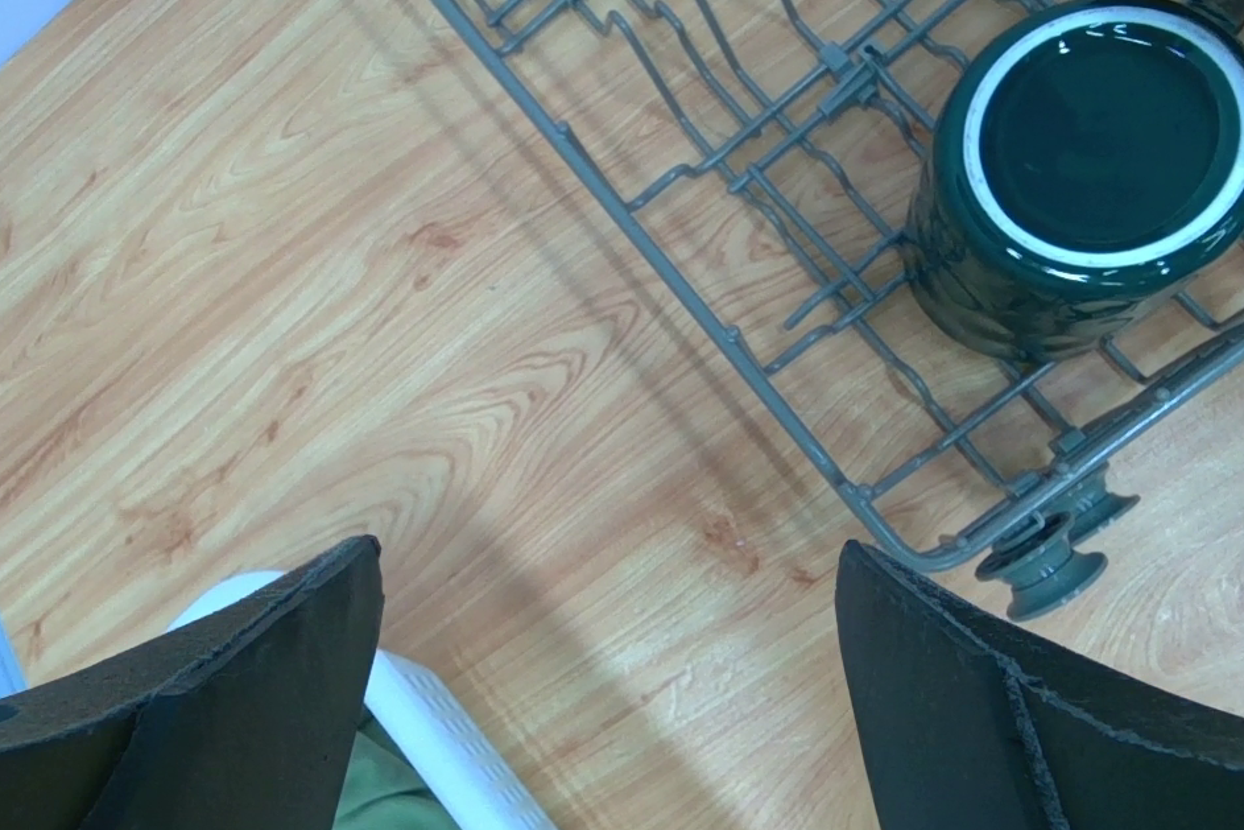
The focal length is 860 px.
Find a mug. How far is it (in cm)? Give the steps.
Location: (1107, 145)
Endpoints: (991, 44), (1176, 286)
Apparent size = √((1176 - 991)² + (286 - 44)²) = 305 px
Physical size ≈ 8.0 cm
Distance from the camera = focal length · physical size / apparent size = 860 · 8.0 / 305 = 22.6 cm
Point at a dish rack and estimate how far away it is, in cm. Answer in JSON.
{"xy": [1049, 506], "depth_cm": 23.0}
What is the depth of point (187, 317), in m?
0.405
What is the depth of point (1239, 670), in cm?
28.1
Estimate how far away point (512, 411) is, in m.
0.357
